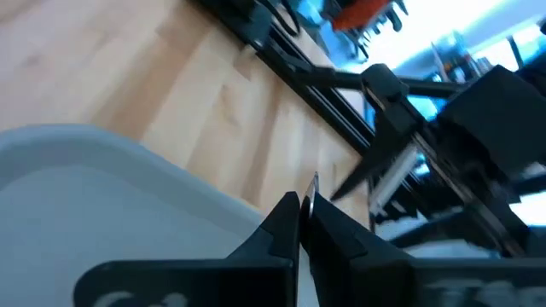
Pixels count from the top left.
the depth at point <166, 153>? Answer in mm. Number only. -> 238
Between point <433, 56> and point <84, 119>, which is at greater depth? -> point <433, 56>
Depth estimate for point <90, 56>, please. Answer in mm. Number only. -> 221
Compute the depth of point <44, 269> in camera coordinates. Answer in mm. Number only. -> 156
